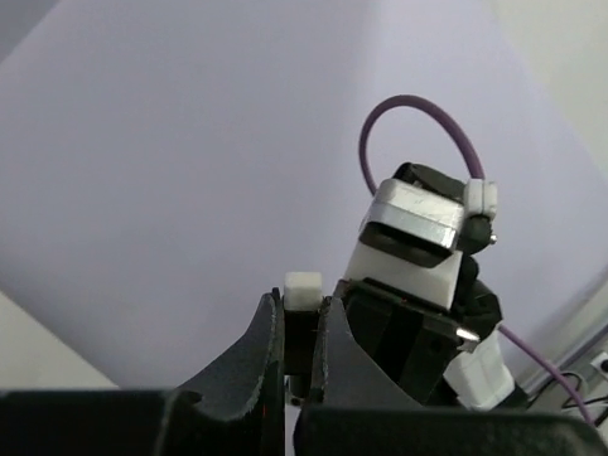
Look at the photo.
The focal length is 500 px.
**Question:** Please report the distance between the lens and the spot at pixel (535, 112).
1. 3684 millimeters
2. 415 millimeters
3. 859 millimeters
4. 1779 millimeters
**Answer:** 3

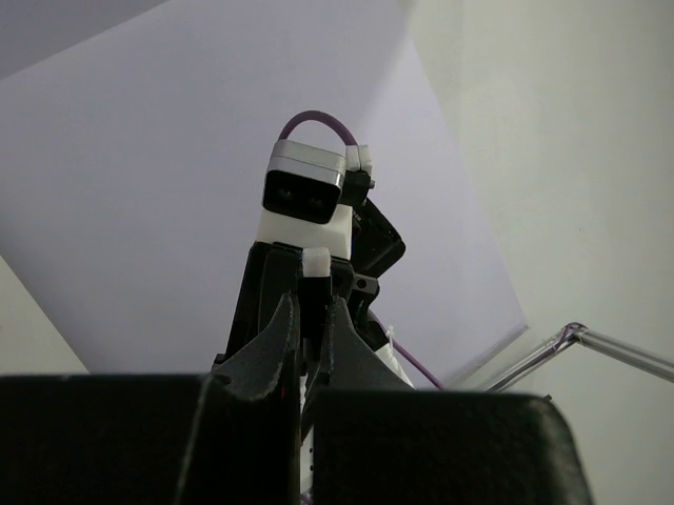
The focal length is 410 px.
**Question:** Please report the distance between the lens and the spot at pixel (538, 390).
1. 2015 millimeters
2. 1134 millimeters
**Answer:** 2

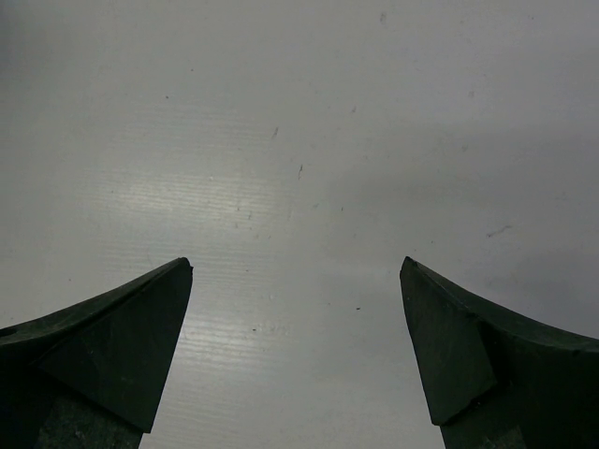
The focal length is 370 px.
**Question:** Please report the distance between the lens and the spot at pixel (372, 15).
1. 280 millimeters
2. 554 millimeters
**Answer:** 1

